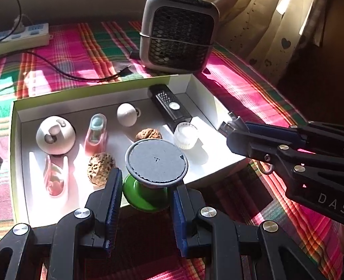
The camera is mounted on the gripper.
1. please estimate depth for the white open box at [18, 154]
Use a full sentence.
The white open box at [18, 154] has a depth from the camera of 0.16 metres.
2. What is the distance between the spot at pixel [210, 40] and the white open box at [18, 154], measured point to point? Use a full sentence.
Measured point to point, the spot at pixel [210, 40] and the white open box at [18, 154] are 0.31 metres apart.
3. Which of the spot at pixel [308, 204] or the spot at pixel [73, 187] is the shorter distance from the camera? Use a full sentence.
Of the spot at pixel [308, 204] and the spot at pixel [73, 187], the shallower in depth is the spot at pixel [308, 204].
